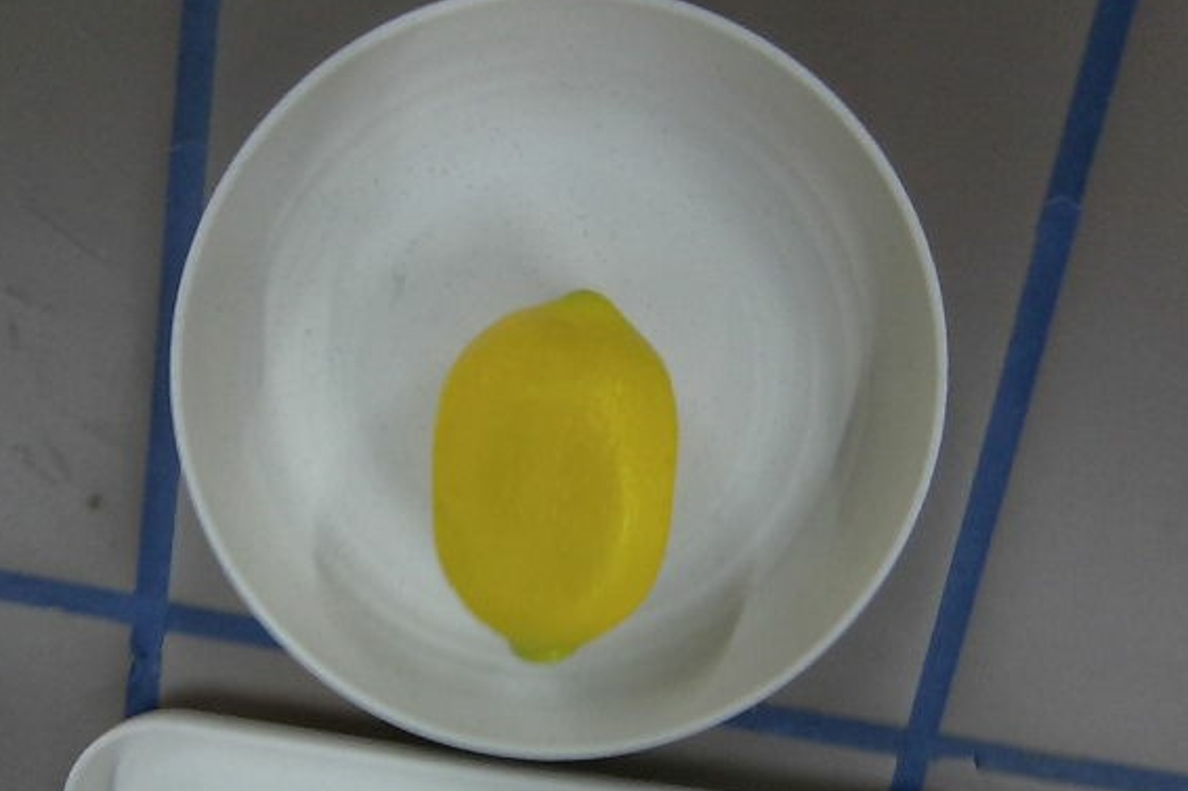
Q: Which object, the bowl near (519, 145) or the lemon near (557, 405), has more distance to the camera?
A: bowl
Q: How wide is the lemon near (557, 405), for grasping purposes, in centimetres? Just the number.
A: 5.7
